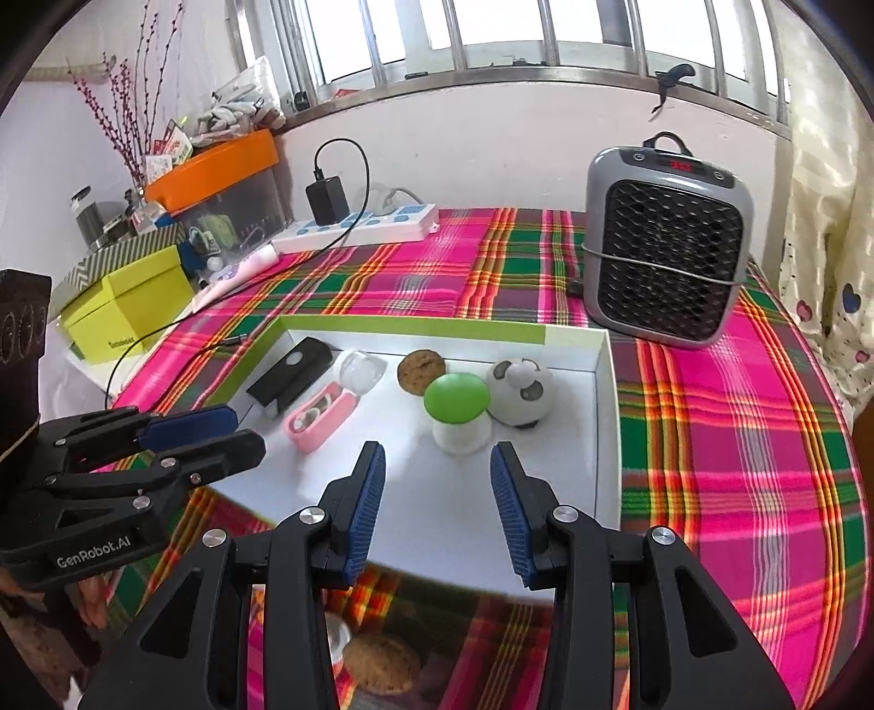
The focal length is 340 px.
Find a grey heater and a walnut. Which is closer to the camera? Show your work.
Grey heater: pixel (663, 246), depth ≈ 16.0 cm
Walnut: pixel (419, 372), depth ≈ 19.7 cm
Comparison: 16.0 < 19.7
Closer to the camera: grey heater
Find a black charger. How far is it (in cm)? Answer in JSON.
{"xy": [327, 201], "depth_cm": 41.0}
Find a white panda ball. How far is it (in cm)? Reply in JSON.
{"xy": [519, 391], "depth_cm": 17.7}
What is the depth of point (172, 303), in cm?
39.7
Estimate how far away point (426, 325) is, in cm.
21.4
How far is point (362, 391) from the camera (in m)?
0.22
